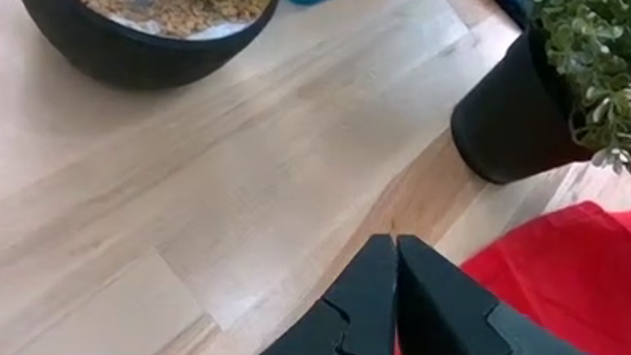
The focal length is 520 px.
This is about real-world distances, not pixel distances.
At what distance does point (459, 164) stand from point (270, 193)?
137 millimetres

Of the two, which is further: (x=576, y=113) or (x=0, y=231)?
(x=576, y=113)

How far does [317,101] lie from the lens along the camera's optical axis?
0.283 meters

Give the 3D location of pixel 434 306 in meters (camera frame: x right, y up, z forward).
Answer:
(0.017, -0.019, 0.073)

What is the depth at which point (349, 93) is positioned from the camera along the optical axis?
29.7cm

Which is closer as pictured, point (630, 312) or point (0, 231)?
point (0, 231)

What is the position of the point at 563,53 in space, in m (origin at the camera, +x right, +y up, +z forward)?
(0.105, 0.053, 0.209)

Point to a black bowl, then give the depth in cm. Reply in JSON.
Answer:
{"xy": [129, 32], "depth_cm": 17.7}

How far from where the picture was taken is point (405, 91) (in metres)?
0.323

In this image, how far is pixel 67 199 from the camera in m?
0.199

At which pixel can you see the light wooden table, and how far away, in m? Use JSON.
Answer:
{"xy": [82, 214], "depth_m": 0.199}

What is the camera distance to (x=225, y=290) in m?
0.214

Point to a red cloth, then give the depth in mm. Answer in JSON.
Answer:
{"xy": [606, 303], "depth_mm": 321}

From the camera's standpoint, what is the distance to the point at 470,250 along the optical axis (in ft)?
0.966

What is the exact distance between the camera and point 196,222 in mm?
220

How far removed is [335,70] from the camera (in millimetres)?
300

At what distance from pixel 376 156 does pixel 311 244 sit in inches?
2.80

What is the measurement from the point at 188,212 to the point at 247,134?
0.051m

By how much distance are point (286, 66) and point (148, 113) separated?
83 mm

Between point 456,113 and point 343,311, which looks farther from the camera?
point 456,113

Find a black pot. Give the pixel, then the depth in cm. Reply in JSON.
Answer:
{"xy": [520, 120], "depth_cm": 27.5}
